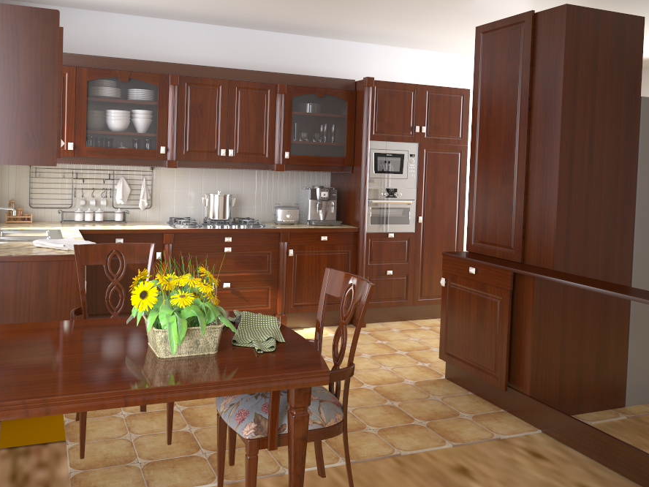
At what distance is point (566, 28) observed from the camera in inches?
130

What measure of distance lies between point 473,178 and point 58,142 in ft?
7.90

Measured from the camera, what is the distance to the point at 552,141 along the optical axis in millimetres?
3424

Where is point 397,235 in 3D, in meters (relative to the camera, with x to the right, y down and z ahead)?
(0.62, -0.07, 5.49)

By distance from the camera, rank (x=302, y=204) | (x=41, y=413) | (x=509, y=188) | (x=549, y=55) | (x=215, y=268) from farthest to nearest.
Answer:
(x=302, y=204) > (x=215, y=268) > (x=509, y=188) > (x=549, y=55) > (x=41, y=413)

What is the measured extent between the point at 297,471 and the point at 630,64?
9.57 ft

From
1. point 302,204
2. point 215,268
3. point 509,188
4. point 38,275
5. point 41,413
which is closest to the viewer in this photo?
point 41,413

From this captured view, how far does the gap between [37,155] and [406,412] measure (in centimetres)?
233

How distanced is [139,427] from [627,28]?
330 centimetres

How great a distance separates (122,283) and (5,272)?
57.8 inches

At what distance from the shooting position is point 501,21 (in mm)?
3719

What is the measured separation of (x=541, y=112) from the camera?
349 centimetres

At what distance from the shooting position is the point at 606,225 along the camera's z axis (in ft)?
11.7

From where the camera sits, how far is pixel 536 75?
3.51 m

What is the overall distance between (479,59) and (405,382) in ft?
6.66

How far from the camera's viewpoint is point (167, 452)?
9.72 feet

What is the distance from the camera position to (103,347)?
188 cm

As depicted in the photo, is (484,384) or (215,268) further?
(215,268)

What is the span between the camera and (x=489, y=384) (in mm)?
3764

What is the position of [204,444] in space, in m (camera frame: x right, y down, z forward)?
(-0.56, 0.92, 3.05)

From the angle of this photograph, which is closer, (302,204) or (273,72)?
(273,72)

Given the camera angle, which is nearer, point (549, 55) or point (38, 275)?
point (38, 275)

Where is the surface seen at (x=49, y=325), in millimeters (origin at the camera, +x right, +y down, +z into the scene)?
(-894, 263, 2106)
